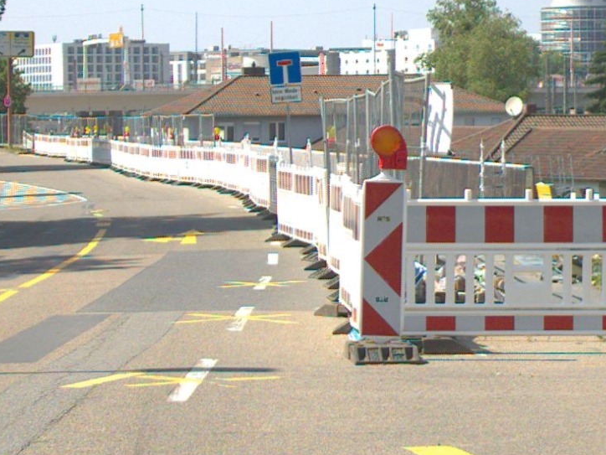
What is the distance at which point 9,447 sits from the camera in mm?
13884

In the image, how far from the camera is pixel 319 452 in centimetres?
1354

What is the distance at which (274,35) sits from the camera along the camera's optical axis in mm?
52772

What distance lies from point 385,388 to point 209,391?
1070 millimetres

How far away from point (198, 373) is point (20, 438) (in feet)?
12.2

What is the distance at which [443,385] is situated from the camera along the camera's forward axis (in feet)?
56.4

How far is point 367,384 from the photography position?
676 inches

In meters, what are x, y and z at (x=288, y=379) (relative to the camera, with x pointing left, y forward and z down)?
(0.09, 17.57, 0.92)

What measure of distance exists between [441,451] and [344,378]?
4.18m

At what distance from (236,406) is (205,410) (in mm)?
277

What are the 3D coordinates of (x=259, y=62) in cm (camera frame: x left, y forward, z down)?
(79, 5305, -302)

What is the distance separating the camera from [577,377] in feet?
58.0

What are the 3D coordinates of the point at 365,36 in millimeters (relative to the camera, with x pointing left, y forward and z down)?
(-1171, 53492, -3543)

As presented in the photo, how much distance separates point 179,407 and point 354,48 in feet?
123

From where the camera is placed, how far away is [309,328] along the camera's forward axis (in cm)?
2244

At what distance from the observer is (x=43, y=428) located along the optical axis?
48.7 ft

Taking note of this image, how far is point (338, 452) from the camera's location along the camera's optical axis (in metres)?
13.6

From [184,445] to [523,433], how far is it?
1837 mm
